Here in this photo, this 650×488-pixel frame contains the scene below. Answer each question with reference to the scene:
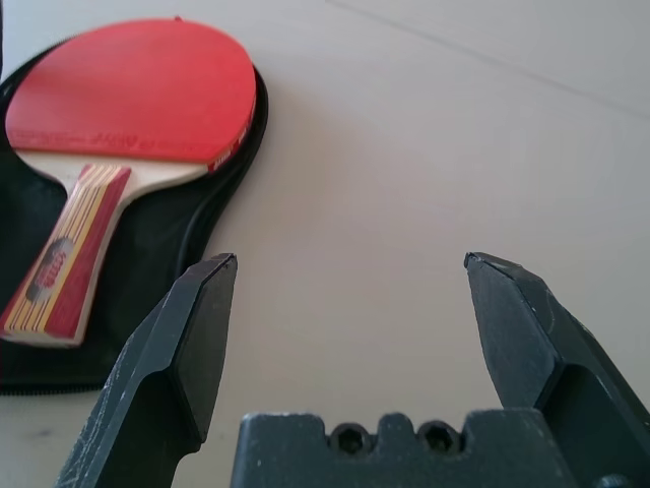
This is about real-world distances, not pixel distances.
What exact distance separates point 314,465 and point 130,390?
3.3cm

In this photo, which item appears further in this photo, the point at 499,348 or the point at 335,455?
the point at 499,348

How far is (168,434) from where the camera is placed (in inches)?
2.93

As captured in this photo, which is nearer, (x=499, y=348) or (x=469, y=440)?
(x=469, y=440)

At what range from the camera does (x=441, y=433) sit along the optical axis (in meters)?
0.062

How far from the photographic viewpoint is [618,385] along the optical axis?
2.77 inches

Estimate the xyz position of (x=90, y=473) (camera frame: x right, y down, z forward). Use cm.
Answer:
(-3.3, 3.3, 5.7)

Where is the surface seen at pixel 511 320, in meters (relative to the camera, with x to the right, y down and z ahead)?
(0.046, 0.018, 0.096)

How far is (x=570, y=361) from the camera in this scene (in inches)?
2.96

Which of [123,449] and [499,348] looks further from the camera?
[499,348]

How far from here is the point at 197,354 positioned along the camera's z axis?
8.3 cm

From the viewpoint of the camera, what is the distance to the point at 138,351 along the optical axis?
74mm

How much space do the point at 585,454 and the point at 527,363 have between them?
19mm

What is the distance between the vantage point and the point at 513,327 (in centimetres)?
9.5

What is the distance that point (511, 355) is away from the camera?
9.5 centimetres

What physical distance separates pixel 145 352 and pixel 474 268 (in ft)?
0.302

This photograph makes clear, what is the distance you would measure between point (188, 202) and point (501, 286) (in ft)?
0.610

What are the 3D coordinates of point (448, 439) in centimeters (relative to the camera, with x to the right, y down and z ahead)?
(2.0, 3.0, 6.1)

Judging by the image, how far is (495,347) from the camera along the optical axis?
4.07 inches
